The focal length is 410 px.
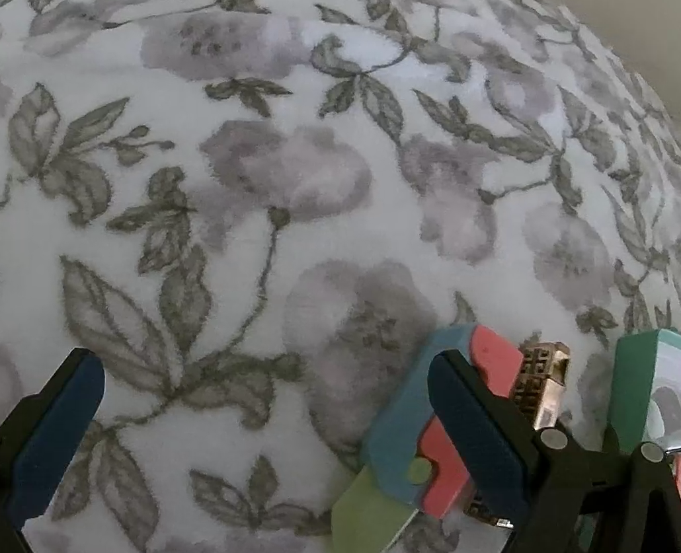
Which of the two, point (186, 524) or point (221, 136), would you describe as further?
point (221, 136)

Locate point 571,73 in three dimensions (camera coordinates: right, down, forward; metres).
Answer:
(0.190, -0.149, 0.251)

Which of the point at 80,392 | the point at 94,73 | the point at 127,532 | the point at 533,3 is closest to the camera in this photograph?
the point at 80,392

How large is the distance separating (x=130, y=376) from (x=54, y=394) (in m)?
0.049

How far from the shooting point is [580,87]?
249mm

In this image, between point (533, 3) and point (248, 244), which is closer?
point (248, 244)

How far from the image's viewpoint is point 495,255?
0.181 metres

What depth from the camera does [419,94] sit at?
191 mm

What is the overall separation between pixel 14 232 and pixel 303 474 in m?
0.142

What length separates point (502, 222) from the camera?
187mm

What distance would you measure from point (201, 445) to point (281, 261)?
0.073 meters

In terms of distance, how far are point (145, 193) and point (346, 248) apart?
80 millimetres

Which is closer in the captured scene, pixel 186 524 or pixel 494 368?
pixel 186 524

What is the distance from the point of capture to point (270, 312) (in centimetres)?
14.3

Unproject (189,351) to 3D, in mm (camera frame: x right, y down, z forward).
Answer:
(-51, 27, 131)

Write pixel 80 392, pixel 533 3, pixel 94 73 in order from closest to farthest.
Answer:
pixel 80 392 < pixel 94 73 < pixel 533 3

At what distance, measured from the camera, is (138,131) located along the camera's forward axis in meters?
0.142

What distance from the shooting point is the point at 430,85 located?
0.638 ft

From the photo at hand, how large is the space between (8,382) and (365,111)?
18.9 centimetres

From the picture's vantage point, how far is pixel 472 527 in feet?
0.490

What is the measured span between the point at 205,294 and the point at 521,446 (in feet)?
0.363

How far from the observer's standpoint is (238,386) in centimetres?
13.4

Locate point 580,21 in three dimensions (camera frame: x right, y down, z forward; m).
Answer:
(0.256, -0.237, 0.293)
